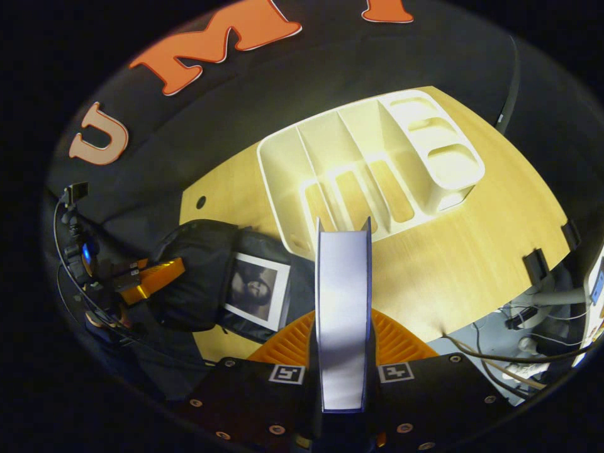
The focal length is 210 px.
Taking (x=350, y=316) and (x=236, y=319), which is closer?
(x=350, y=316)

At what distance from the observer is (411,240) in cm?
35.2

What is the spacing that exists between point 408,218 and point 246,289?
1.287ft

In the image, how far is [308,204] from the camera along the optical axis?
48.2cm

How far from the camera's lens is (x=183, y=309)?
330 millimetres

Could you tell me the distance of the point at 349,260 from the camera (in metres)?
0.125

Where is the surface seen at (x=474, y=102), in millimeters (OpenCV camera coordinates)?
(580, -529, 383)

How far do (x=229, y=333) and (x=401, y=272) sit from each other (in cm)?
48.3

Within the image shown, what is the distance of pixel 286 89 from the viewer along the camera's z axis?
436mm

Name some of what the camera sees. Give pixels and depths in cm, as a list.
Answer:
- wooden table (486, 220): 28.2 cm

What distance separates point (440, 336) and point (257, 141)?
0.809 m

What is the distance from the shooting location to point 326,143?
388 mm

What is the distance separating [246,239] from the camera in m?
0.468

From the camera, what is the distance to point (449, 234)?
0.316 meters

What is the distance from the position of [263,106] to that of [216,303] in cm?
60.1

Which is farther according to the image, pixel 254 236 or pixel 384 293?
pixel 254 236

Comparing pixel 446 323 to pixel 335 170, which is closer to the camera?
pixel 446 323

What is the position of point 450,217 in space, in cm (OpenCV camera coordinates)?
(29.4, -2.4, 32.4)
